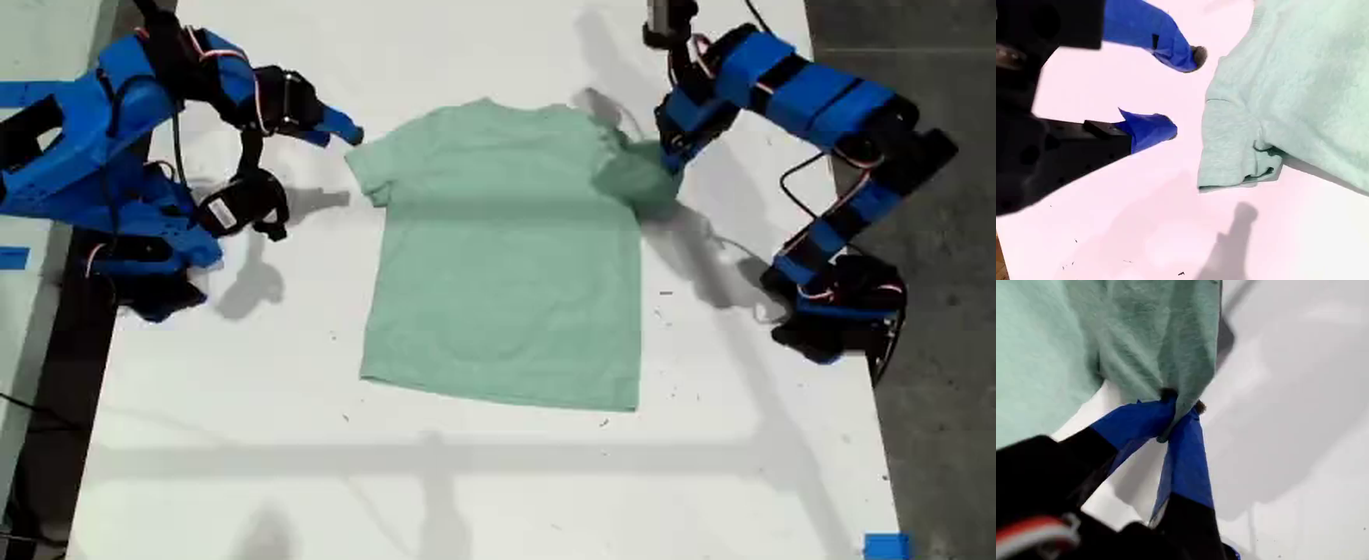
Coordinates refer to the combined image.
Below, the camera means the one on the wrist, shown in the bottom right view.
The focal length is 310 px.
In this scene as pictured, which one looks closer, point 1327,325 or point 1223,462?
point 1327,325

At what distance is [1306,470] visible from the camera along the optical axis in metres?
0.228

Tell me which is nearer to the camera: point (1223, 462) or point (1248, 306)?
point (1248, 306)

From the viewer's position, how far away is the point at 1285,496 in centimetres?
24.4

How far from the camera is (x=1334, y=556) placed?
26.8cm

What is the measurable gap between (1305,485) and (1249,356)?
0.360 feet

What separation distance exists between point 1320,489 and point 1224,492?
7.2 centimetres

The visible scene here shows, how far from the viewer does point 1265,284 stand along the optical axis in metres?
0.171

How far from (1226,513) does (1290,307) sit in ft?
0.558

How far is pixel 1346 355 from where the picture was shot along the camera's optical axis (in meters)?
0.184

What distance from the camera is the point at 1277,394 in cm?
20.7

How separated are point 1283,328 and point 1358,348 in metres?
0.043

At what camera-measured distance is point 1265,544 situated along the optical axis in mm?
277

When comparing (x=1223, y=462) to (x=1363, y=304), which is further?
(x=1223, y=462)

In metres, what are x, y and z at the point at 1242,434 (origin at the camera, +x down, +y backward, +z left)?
(0.010, -0.228, -0.043)

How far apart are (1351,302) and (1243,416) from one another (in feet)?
0.296

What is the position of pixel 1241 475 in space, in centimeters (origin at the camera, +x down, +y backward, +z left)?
(4.3, -24.3, -4.6)

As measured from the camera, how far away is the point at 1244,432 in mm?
226

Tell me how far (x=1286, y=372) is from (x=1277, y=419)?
0.036 metres

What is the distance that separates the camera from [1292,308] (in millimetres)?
176

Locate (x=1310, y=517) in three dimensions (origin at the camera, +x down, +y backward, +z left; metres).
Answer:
(0.078, -0.250, -0.102)
